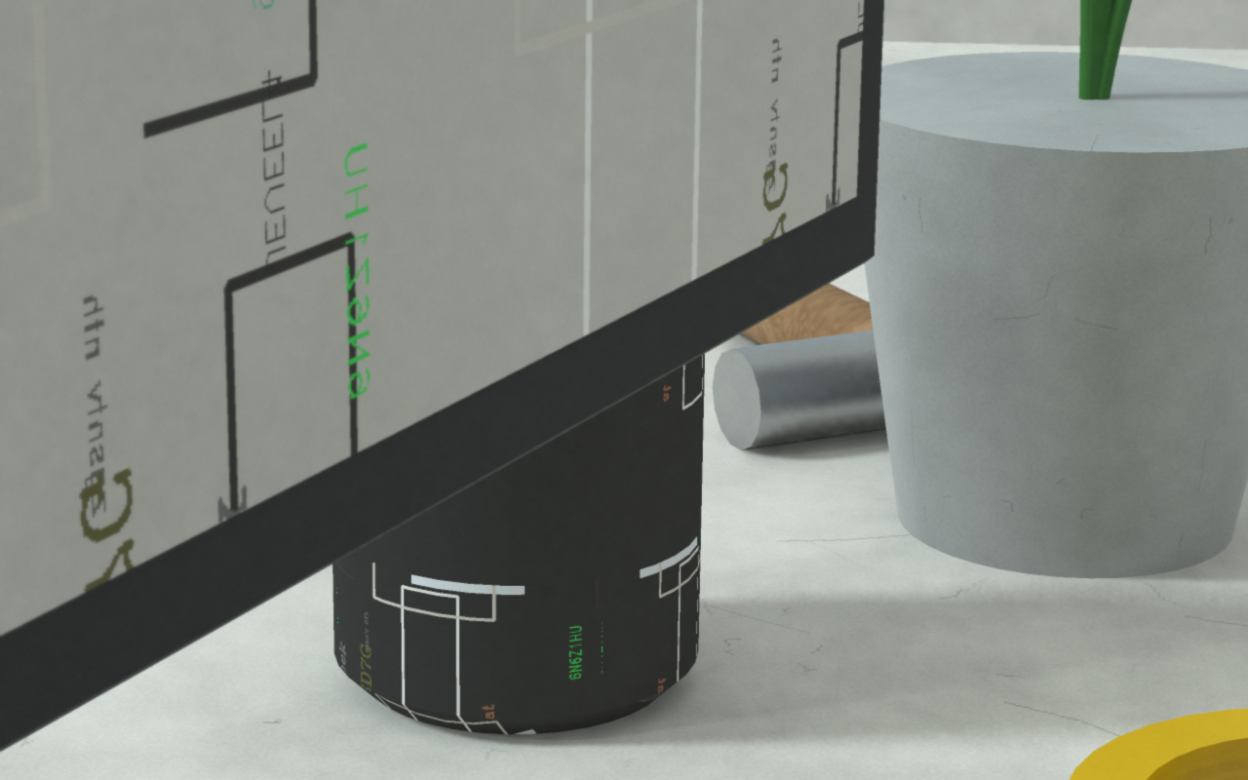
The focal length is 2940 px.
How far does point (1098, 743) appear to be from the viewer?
597 millimetres

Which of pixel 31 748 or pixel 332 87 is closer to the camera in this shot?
pixel 332 87

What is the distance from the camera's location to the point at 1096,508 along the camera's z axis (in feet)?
2.23

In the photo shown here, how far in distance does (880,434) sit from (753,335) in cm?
8.0

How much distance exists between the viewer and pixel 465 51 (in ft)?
1.05

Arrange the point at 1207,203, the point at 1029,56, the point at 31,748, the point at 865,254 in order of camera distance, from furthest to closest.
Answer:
the point at 1029,56 → the point at 1207,203 → the point at 31,748 → the point at 865,254

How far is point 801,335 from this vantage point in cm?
82.5

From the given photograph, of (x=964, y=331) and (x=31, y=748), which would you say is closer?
(x=31, y=748)

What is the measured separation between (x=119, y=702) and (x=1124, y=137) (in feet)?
0.82

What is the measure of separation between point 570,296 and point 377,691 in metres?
0.26

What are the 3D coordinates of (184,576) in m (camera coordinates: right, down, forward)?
(-0.043, 0.018, 0.288)

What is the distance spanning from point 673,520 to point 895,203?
0.12m

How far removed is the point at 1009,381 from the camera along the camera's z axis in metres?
0.67

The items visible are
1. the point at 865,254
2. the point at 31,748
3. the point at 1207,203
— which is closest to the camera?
the point at 865,254

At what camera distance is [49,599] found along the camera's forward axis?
0.27 m

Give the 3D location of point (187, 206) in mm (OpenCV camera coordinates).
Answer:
(-41, -17, 278)

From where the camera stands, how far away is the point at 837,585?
2.233ft

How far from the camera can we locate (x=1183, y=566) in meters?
0.69

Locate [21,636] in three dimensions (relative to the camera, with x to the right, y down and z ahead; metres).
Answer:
(-0.054, 0.022, 0.266)

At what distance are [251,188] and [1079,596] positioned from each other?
0.42 meters

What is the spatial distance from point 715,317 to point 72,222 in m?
0.14

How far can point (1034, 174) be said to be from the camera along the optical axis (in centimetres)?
64.5

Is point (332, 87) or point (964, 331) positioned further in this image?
point (964, 331)
